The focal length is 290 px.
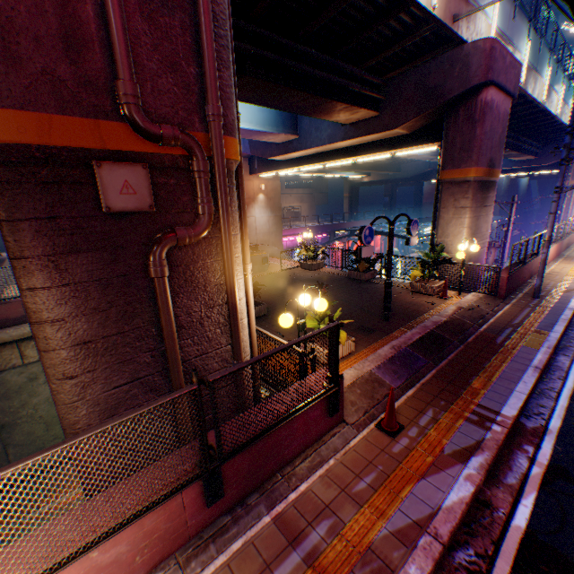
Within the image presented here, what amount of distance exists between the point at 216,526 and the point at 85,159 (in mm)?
4893

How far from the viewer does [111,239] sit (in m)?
3.75

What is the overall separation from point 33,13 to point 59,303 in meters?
3.03

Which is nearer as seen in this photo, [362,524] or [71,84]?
[71,84]

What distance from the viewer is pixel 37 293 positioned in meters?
3.40

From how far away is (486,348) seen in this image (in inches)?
312

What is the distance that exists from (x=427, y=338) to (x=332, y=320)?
4958 mm

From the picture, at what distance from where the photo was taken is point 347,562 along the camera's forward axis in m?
3.37

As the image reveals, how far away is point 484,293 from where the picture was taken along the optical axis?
1143 cm

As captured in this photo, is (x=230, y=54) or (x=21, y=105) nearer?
(x=21, y=105)

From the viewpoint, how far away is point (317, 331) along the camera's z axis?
416 centimetres

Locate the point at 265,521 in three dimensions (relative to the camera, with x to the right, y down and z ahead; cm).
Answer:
(-29, 314, 384)

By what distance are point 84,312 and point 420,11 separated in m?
11.7

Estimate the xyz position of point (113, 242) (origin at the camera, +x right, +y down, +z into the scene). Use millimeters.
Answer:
(-2276, -582, 3764)

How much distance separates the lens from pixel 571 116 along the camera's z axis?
970 centimetres

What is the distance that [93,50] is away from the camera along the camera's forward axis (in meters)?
3.24

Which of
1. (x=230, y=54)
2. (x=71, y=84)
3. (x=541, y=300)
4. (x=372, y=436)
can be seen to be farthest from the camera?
(x=541, y=300)

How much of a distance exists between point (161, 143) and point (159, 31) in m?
1.36

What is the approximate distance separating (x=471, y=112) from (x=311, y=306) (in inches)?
379

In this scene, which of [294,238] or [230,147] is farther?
[294,238]

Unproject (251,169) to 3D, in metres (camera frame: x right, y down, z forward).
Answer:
(-2.93, -9.69, 23.77)

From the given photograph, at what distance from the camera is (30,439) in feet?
36.3

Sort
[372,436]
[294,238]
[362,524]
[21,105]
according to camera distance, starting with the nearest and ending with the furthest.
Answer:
1. [21,105]
2. [362,524]
3. [372,436]
4. [294,238]
